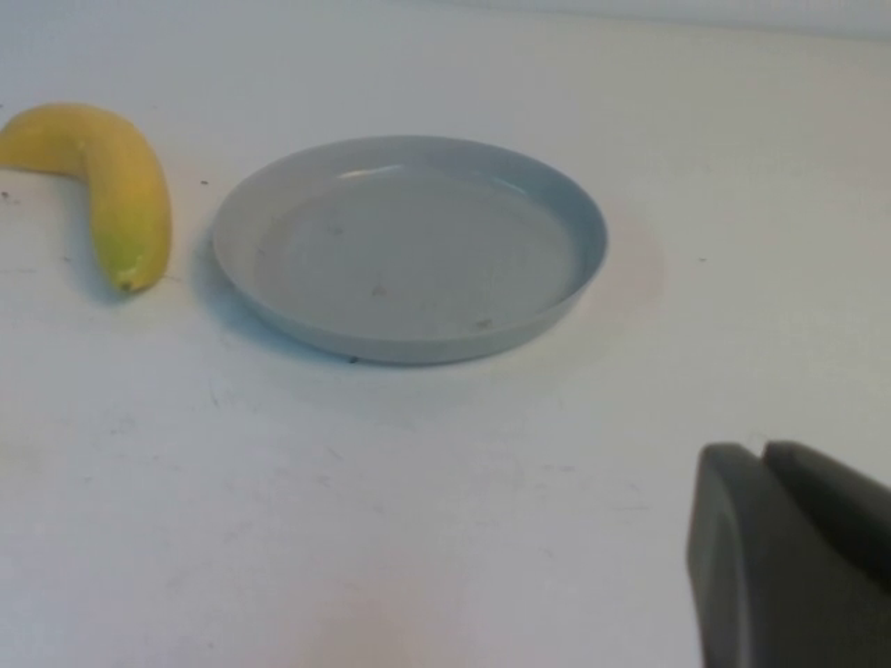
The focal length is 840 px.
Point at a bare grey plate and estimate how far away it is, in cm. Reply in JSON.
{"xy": [557, 209], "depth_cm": 45.3}
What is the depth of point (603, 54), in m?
0.666
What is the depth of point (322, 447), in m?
0.324
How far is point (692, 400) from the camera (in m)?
0.353
